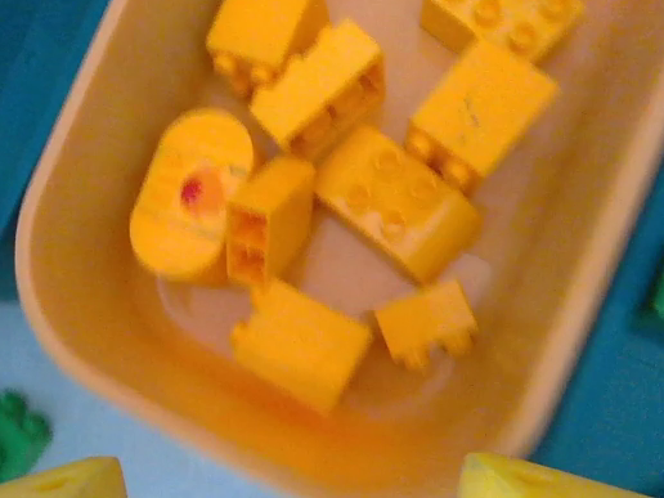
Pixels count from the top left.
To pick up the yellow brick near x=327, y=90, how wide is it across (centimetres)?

Approximately 3.4 centimetres.

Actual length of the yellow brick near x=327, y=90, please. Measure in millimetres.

Approximately 48 millimetres.

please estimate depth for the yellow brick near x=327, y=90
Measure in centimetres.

Approximately 17.5 centimetres.

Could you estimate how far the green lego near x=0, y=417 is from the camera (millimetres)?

Approximately 210 millimetres.

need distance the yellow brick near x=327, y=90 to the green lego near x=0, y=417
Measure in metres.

Approximately 0.185 metres.

